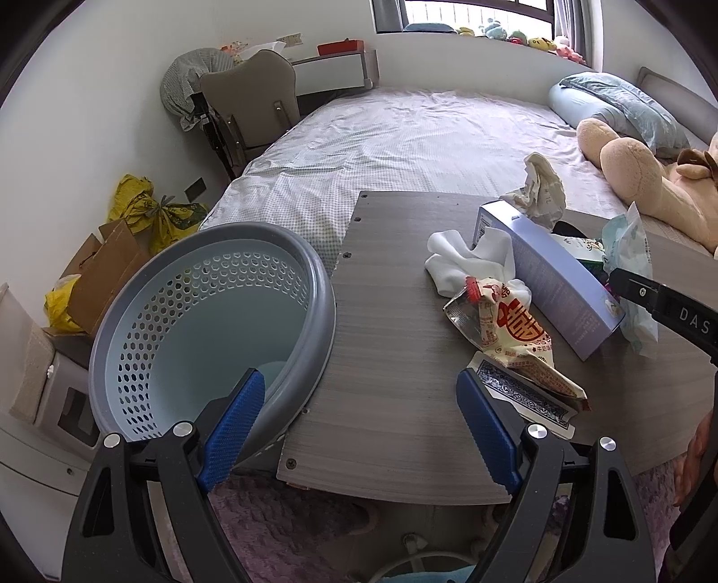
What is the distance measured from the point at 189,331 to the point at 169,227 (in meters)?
1.008

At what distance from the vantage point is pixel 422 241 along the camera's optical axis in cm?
25.6

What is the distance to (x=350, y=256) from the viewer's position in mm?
259

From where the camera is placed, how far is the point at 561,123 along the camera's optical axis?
840mm

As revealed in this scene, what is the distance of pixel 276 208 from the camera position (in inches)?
19.49

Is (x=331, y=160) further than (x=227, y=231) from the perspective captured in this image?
Yes

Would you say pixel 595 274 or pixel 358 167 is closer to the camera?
pixel 595 274

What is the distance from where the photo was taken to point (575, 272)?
0.157 metres

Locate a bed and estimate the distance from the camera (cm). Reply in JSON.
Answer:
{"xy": [426, 130], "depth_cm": 69.2}

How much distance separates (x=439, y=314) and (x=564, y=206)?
176 millimetres

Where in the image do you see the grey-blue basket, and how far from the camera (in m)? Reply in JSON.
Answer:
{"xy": [202, 332], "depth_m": 0.344}

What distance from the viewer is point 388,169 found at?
0.540m

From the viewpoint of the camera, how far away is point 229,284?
1.095ft

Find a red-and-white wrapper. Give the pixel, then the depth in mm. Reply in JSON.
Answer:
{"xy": [512, 328], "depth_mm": 162}

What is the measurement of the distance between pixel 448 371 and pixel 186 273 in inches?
12.43

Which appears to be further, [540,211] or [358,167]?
[358,167]

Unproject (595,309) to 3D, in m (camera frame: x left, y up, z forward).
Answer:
(-0.160, -0.002, 0.137)

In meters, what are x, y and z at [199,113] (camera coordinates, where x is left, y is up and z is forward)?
(0.813, 0.977, 0.963)

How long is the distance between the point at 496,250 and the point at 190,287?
346mm

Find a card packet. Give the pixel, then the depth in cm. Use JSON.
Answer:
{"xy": [521, 395], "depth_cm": 14.3}

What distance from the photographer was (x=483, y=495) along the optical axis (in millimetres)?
123
